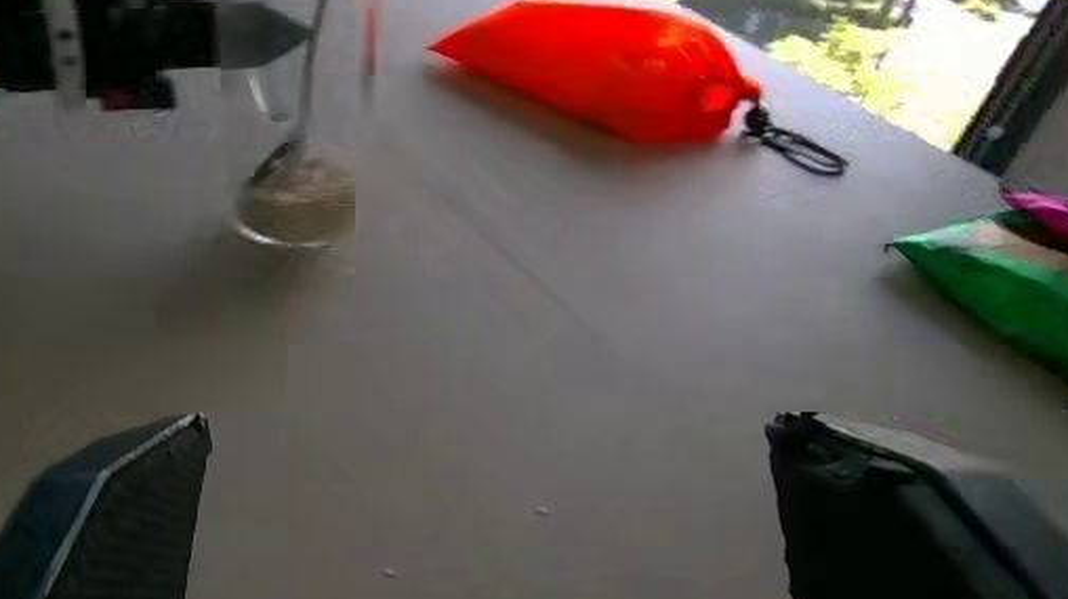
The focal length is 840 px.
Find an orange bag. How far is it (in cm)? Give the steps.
Position in the image: (644, 74)
Opposite edges: (577, 115), (624, 7)
Size in the image = sqrt((624 - 577)^2 + (115 - 7)^2) = 118 px
Real size: about 7.4 cm
Depth = focal length * real size / size in the image = 840 * 7.4 / 118 = 52.7 cm
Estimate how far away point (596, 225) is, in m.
0.473
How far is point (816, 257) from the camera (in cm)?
48.5
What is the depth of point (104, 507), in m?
0.071
